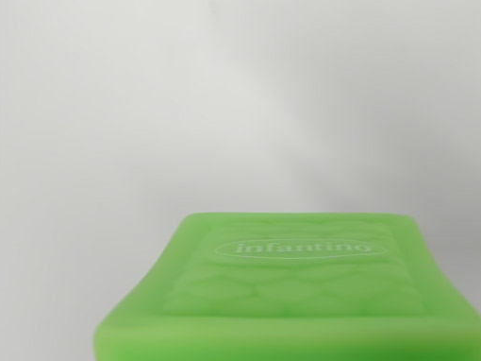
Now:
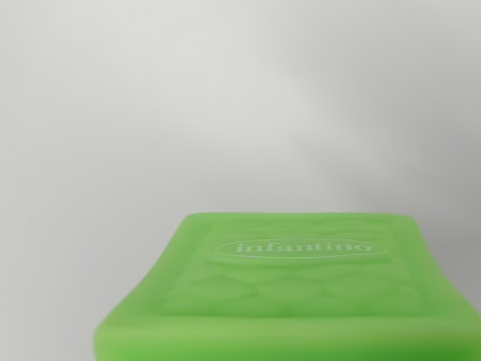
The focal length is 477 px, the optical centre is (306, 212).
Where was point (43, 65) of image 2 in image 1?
[249, 155]
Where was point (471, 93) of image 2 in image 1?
out of view
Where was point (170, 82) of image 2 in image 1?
[376, 180]
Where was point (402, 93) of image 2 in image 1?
out of view
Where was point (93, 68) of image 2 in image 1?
[300, 161]
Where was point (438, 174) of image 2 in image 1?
out of view
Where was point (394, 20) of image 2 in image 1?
out of view
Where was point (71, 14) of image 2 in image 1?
[287, 107]
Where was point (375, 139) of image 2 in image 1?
out of view
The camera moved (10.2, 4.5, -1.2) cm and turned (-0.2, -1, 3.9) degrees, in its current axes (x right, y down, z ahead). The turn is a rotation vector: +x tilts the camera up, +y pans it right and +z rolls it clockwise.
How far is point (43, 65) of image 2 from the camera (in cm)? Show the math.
Same point in image 1: (249, 155)
Lens distortion: small
Without the rotation = (249, 155) rotated by (0.2, 1, -3.9) degrees = (254, 157)
Shift in x = 254 − 43 = 211 px
Pixels from centre = 254 − 306 = -52 px
Depth = (focal length × move right − pixels from centre × move ahead) ÷ shift = (477 × 10.2 − (-52) × (-1.2)) ÷ 211 = (4865.4 − 62.4) ÷ 211 = 4803 ÷ 211 = 22.8 cm
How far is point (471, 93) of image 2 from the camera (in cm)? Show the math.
Same point in image 1: out of view, so can't triangulate
Depth by eye ≈ 23.8 cm
